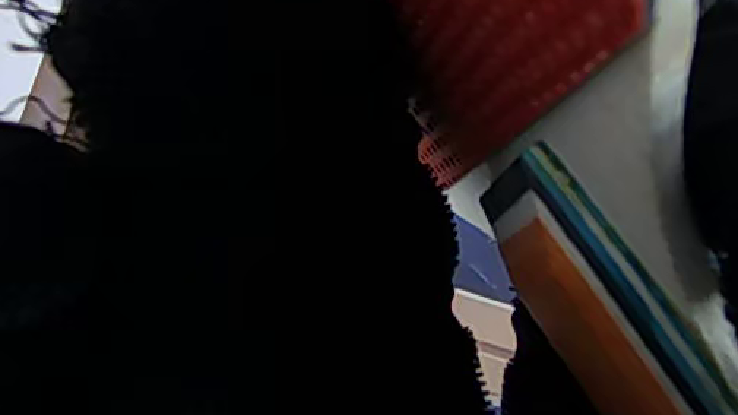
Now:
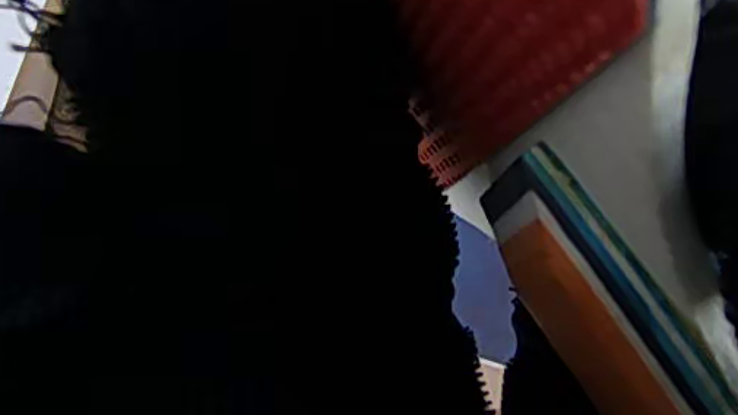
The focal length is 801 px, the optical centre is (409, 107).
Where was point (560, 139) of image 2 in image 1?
on the gripper
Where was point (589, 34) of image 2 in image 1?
on the gripper
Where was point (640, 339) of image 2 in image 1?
on the gripper
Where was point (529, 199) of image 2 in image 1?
on the gripper
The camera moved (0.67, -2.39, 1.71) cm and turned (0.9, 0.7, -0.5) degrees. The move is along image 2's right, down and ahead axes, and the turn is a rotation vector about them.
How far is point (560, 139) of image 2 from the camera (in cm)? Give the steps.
Same point in image 1: it moves with the camera, so can't triangulate
Estimated depth ≈ 8.5 cm
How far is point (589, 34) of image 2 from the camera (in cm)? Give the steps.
Same point in image 1: it moves with the camera, so can't triangulate
Estimated depth ≈ 7.5 cm
